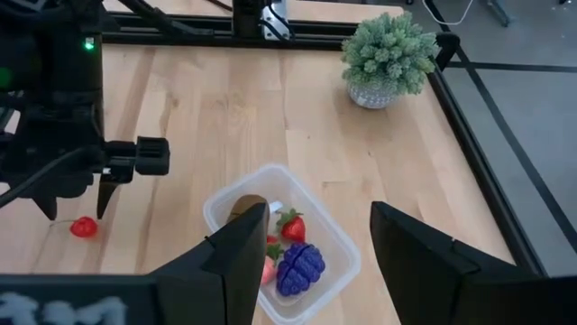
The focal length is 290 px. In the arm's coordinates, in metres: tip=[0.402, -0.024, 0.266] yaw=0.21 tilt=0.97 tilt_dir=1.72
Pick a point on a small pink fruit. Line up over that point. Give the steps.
Small pink fruit: pixel (271, 272)
Going straight down, the gripper lands at: (279, 317)
Error right in the image ≈ -0.011 m
Error up in the image ≈ 0.044 m
Image right, in the arm's axes = (cos(yaw), sin(yaw)) = (cos(0.21), sin(0.21)) = (0.978, 0.208)
Image up, in the arm's axes = (-sin(yaw), cos(yaw)) = (-0.208, 0.978)
Move = error right × image right + error up × image up = -0.011 × (0.978, 0.208) + 0.044 × (-0.208, 0.978) = (-0.020, 0.041) m
Goal = tip + move = (0.402, -0.024) + (-0.020, 0.041) = (0.382, 0.017) m
Distance to move = √((-0.020)² + 0.041²) = 0.046 m
Already lined up (within 0.02 m)? 0.046 ≥ 0.02, so no
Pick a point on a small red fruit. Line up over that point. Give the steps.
Small red fruit: pixel (85, 226)
Going straight down, the gripper lands at: (279, 317)
Error right in the image ≈ -0.238 m
Error up in the image ≈ 0.091 m
Image right, in the arm's axes = (cos(yaw), sin(yaw)) = (cos(0.21), sin(0.21)) = (0.978, 0.208)
Image up, in the arm's axes = (-sin(yaw), cos(yaw)) = (-0.208, 0.978)
Move = error right × image right + error up × image up = -0.238 × (0.978, 0.208) + 0.091 × (-0.208, 0.978) = (-0.252, 0.039) m
Goal = tip + move = (0.402, -0.024) + (-0.252, 0.039) = (0.150, 0.015) m
Distance to move = √((-0.252)² + 0.039²) = 0.255 m
Already lined up (within 0.02 m)? 0.255 ≥ 0.02, so no
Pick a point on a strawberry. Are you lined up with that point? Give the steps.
Strawberry: pixel (291, 228)
Going straight down, the gripper lands at: (279, 317)
Error right in the image ≈ 0.011 m
Error up in the image ≈ 0.095 m
Image right, in the arm's axes = (cos(yaw), sin(yaw)) = (cos(0.21), sin(0.21)) = (0.978, 0.208)
Image up, in the arm's axes = (-sin(yaw), cos(yaw)) = (-0.208, 0.978)
Move = error right × image right + error up × image up = 0.011 × (0.978, 0.208) + 0.095 × (-0.208, 0.978) = (-0.009, 0.095) m
Goal = tip + move = (0.402, -0.024) + (-0.009, 0.095) = (0.393, 0.071) m
Distance to move = √((-0.009)² + 0.095²) = 0.095 m
Lined up (within 0.02 m)? 0.095 ≥ 0.02, so no
